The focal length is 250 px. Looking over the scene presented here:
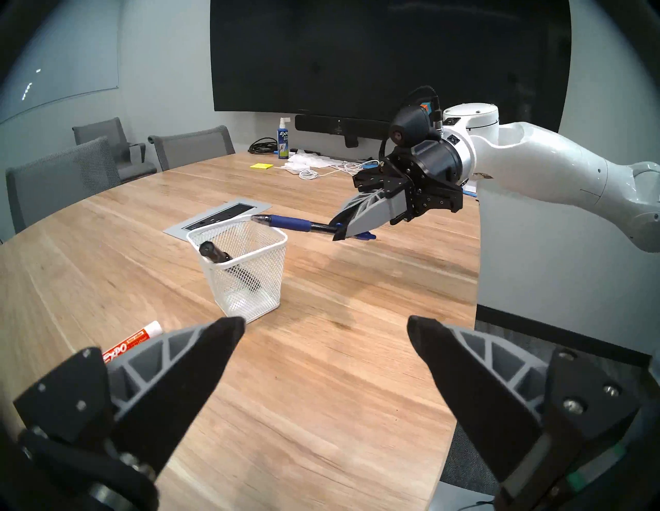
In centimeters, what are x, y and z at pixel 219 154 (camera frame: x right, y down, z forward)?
(-57.0, -51.6, 125.2)

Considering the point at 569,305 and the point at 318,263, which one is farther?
the point at 569,305

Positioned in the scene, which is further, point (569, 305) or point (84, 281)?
point (569, 305)

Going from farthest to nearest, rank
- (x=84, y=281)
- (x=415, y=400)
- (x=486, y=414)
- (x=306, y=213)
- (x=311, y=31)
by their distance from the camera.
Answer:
(x=311, y=31), (x=306, y=213), (x=84, y=281), (x=415, y=400), (x=486, y=414)

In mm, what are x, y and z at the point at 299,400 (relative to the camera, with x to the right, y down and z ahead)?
(-29, 147, 241)

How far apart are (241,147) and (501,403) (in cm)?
174.1

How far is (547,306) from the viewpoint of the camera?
3.822 feet

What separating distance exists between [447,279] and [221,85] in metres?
1.480

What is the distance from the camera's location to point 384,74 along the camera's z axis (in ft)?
3.020

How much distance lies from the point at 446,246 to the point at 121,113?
2814mm

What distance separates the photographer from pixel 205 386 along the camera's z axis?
8.1 centimetres

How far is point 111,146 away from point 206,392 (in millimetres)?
2711

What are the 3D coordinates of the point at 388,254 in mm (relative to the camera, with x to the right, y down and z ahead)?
(118, 2, 489)

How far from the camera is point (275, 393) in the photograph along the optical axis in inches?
9.66

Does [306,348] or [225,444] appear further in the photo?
[306,348]

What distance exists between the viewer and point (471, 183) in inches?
40.63

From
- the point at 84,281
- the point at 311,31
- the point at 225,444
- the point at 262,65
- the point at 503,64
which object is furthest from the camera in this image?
the point at 262,65

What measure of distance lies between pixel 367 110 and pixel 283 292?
951 mm

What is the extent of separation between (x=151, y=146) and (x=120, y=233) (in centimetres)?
193.7

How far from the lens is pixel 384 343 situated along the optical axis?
307 mm

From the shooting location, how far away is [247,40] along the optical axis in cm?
106.2

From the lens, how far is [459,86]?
822 millimetres

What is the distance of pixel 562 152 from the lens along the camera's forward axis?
10.59 inches
